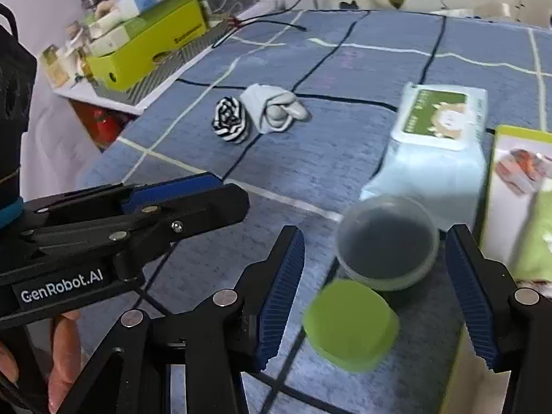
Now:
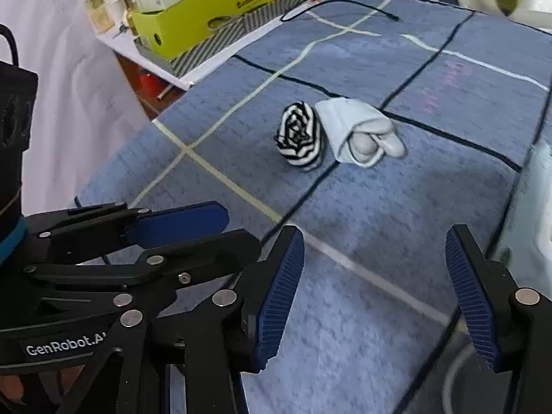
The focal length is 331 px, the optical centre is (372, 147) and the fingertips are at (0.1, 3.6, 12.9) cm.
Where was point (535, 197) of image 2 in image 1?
[397, 114]
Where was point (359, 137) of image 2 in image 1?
[271, 108]
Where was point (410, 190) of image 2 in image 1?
[315, 140]
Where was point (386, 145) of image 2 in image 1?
[293, 111]
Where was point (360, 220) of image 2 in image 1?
[278, 166]
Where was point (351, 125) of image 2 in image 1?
[264, 101]
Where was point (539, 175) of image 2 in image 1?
[401, 100]
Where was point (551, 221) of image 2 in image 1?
[403, 120]
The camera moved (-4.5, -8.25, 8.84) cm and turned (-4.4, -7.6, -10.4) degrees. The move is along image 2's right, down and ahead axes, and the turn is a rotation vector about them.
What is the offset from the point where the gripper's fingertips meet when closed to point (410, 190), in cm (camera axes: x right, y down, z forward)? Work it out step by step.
In image 1: (315, 140)
Lens distortion: small
Corrected for the turn = (315, 140) rotated by (4.4, 7.6, 10.4) degrees = (364, 109)
Parallax in y = 109 - 190 = -81 px
Pixels from centre = 109 - 147 = -38 px
Depth = (focal length · move down - pixels from centre · move ahead) / parallax = (331 · (-8.25) - (-38) · 8.84) / (-81) = (-2730.75 - (-335.92)) / (-81) = -2394.83 / (-81) = 29.6 cm
Right of the camera = (x - centre x) · depth / focal length = (410 - 372) · 29.6 / 331 = 3.4 cm
Down from the camera = (y - centre y) · depth / focal length = (190 - 147) · 29.6 / 331 = 3.8 cm
From the fingertips = (right, down, depth) - fingertips = (3.4, 3.8, 29.6) - (0.1, 3.6, 12.9) = (3.3, 0.2, 16.7) cm
Between the fingers? no
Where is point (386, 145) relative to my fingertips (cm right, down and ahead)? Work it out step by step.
In image 1: (293, 111)
Lens distortion: small
Corrected for the turn = (293, 111) rotated by (4.4, 7.6, 10.4) degrees = (347, 76)
Parallax in y = 76 - 145 = -69 px
Pixels from centre = 76 - 147 = -71 px
Depth = (focal length · move down - pixels from centre · move ahead) / parallax = (331 · (-8.25) - (-71) · 8.84) / (-69) = (-2730.75 - (-627.64)) / (-69) = -2103.11 / (-69) = 30.5 cm
Right of the camera = (x - centre x) · depth / focal length = (386 - 372) · 30.5 / 331 = 1.3 cm
Down from the camera = (y - centre y) · depth / focal length = (145 - 147) · 30.5 / 331 = -0.2 cm
From the fingertips = (right, down, depth) - fingertips = (1.3, -0.2, 30.5) - (0.1, 3.6, 12.9) = (1.2, -3.8, 17.6) cm
Between the fingers? no
